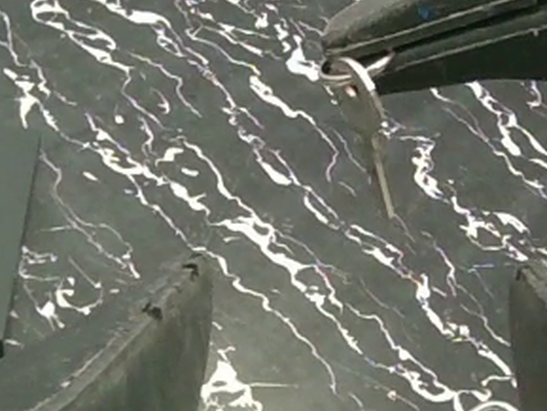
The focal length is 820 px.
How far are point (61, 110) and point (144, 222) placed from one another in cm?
11.4

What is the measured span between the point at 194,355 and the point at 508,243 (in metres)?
0.538

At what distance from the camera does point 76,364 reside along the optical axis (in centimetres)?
9.6

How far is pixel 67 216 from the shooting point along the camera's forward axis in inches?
21.91

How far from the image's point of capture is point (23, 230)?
20.47 inches

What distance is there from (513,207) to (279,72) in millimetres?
226

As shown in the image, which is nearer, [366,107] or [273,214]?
[366,107]

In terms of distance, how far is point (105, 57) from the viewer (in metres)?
0.658

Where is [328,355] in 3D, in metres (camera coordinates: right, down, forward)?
(0.037, 0.096, 0.534)

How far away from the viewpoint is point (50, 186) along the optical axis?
0.568 m

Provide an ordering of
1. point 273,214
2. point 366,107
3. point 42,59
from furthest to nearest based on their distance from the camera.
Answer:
point 42,59
point 273,214
point 366,107

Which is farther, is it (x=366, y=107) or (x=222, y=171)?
(x=222, y=171)

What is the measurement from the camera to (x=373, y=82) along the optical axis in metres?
0.147

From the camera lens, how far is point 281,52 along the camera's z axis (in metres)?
0.711

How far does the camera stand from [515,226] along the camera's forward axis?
647 millimetres

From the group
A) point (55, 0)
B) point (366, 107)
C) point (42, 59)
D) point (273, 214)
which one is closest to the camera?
point (366, 107)

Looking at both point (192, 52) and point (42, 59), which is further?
point (192, 52)

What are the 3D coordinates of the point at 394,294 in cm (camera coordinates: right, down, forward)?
(8.7, 6.3, 57.7)

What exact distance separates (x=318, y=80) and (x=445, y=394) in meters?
0.295

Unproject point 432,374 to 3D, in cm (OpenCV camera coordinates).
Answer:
(10.7, 11.2, 54.2)

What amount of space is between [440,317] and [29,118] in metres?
0.323

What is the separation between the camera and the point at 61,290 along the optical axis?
0.522 metres

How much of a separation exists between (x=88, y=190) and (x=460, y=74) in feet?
1.501
